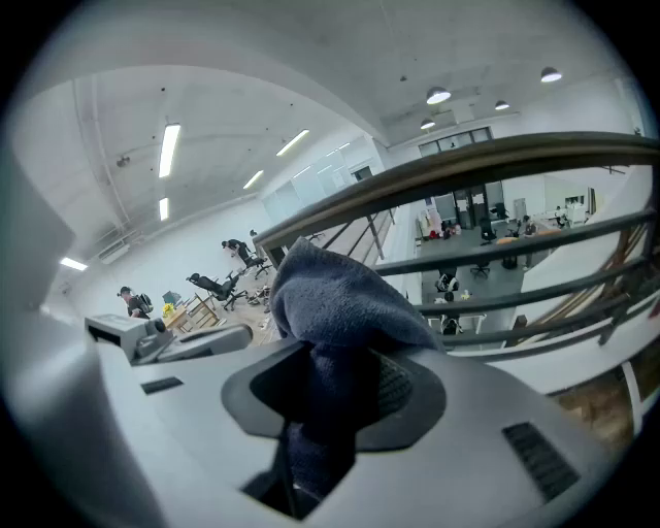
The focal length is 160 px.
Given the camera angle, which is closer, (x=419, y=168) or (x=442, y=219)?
(x=419, y=168)

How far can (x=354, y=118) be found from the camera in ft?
7.48

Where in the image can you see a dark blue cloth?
(334, 308)

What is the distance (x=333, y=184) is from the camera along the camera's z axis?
5253 millimetres

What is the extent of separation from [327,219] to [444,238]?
8.61 m

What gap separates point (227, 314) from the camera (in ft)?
9.56

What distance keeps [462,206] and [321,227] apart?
905.2 centimetres

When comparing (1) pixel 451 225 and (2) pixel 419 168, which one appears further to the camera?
(1) pixel 451 225

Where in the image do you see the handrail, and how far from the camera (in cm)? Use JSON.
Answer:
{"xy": [455, 170], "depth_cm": 25.8}

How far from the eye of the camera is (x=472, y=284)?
3870mm

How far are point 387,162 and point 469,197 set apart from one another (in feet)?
15.53

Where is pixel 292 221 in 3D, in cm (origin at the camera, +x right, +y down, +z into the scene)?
(-12.5, -12.5, 51.1)

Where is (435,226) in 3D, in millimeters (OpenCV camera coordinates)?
(5388, -1612, 6961)

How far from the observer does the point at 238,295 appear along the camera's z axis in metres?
3.26

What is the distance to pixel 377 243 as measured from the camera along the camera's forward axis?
1903 mm

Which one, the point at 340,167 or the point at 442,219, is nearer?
the point at 340,167

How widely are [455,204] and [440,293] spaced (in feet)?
17.38

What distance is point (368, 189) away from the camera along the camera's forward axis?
36.3 cm

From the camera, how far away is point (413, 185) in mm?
314
